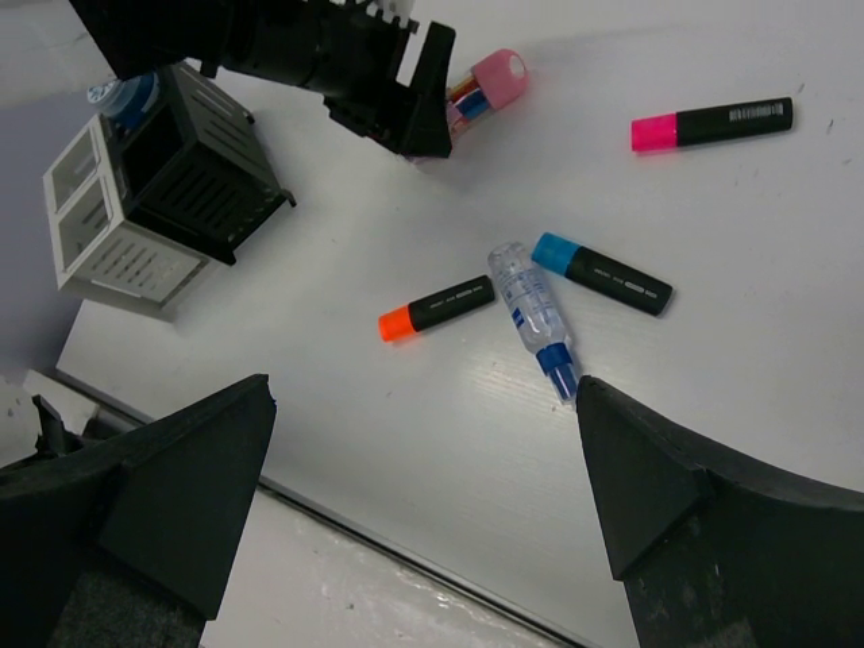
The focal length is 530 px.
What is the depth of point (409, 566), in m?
0.403
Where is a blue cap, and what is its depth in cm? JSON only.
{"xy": [554, 253], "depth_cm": 40.1}
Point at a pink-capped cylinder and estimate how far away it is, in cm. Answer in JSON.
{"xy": [496, 81], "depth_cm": 45.7}
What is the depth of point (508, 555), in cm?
37.0
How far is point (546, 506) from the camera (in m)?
0.368
